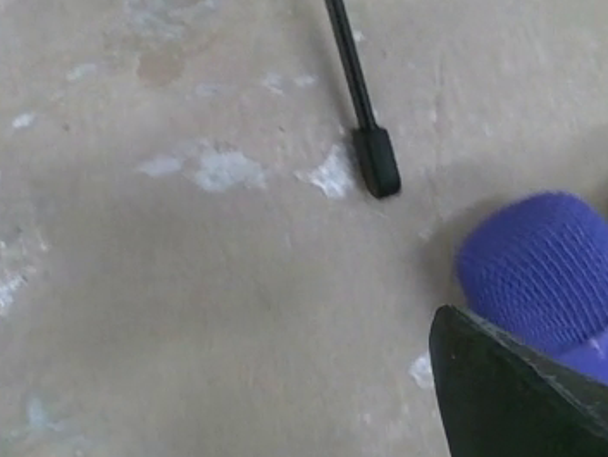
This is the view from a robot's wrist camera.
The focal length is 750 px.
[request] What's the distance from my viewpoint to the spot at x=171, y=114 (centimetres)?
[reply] 22.0 centimeters
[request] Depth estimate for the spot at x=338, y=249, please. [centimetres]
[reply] 23.0 centimeters
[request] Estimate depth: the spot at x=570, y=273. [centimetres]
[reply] 19.6 centimeters
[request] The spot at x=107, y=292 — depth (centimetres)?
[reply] 22.1 centimeters
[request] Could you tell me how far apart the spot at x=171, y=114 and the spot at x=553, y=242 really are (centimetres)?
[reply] 11.3 centimeters
